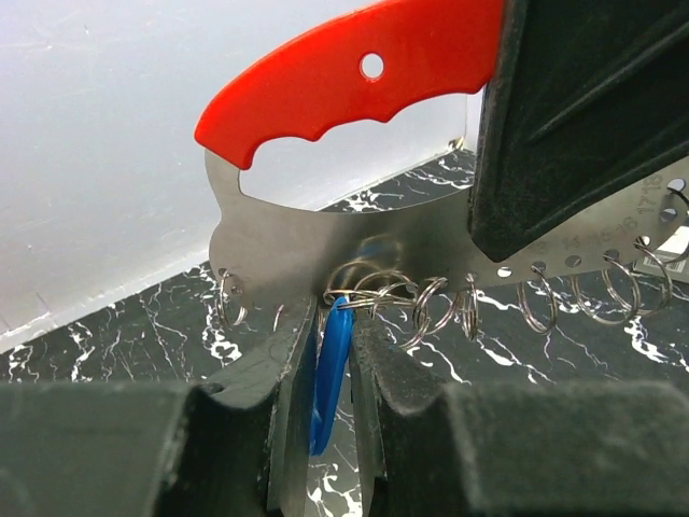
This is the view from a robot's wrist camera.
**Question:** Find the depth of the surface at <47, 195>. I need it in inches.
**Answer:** 18.5

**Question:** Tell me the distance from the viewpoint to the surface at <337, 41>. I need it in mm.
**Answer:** 111

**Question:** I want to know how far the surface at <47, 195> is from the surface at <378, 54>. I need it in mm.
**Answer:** 493

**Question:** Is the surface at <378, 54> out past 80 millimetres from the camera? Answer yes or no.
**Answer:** yes

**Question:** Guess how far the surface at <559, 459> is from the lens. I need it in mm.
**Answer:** 30

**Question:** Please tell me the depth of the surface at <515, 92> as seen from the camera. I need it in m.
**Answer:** 0.102

